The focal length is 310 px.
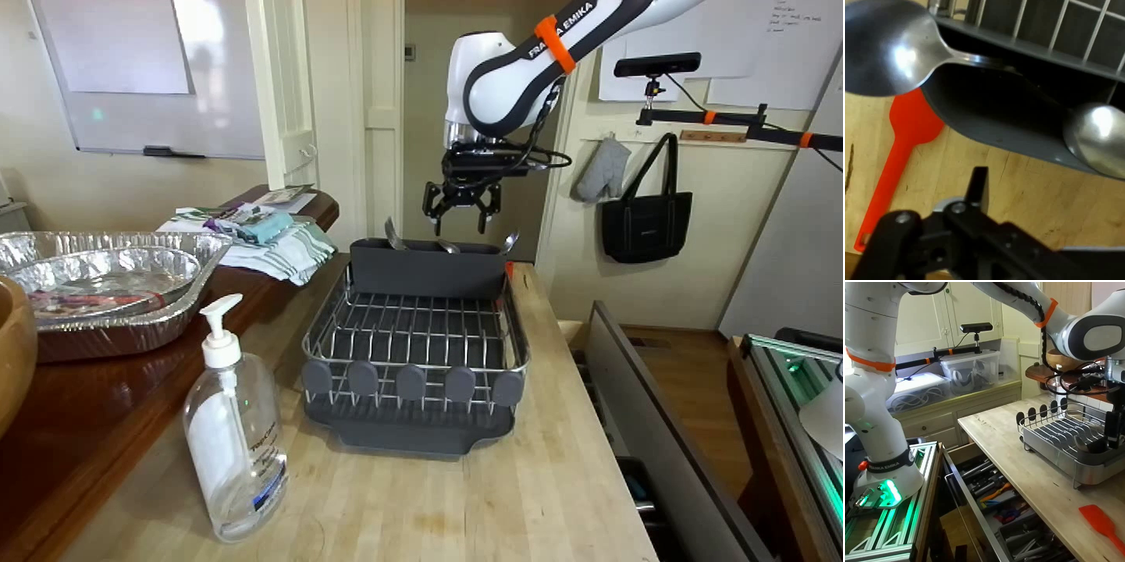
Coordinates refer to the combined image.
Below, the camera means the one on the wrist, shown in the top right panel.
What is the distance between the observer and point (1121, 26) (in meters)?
0.24

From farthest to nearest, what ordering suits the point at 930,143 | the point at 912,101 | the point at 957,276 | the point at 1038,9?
the point at 930,143 → the point at 912,101 → the point at 1038,9 → the point at 957,276

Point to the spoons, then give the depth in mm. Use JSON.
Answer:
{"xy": [874, 47], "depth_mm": 122}

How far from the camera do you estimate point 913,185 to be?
0.37 metres

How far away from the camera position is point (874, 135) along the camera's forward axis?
347 mm

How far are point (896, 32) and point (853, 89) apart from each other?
0.095 ft

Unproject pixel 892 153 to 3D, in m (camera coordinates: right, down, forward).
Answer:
(-0.100, 0.015, 0.348)

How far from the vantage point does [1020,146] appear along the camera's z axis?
0.566ft

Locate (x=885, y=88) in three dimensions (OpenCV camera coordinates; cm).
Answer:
(-4.1, -2.1, 13.4)

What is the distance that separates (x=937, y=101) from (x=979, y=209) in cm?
6.8

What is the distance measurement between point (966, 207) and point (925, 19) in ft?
0.27

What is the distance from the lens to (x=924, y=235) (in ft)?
0.37

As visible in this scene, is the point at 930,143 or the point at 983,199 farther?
the point at 930,143

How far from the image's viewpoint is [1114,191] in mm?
352

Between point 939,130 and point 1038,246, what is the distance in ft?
0.85

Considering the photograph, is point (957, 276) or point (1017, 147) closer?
point (957, 276)

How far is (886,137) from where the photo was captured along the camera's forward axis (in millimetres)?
347

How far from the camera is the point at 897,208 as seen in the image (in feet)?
1.26
